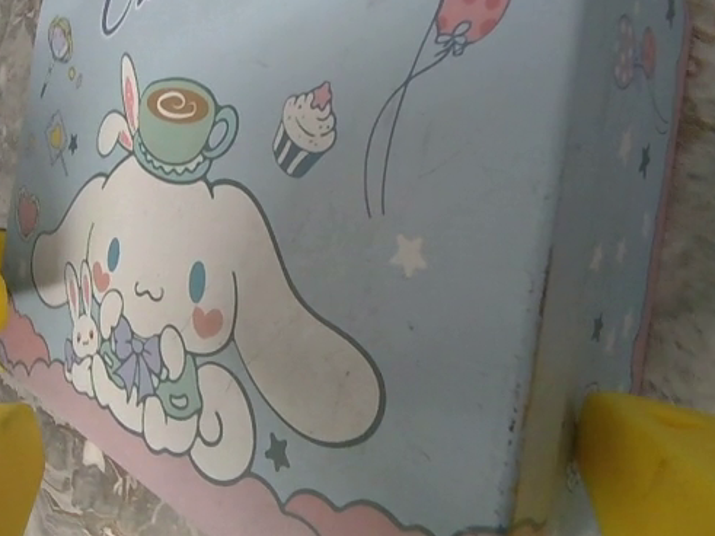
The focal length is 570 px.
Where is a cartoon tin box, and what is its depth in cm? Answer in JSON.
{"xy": [348, 128], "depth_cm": 9.2}
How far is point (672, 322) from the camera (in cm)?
12.2
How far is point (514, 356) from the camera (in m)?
0.071
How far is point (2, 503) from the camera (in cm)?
8.4
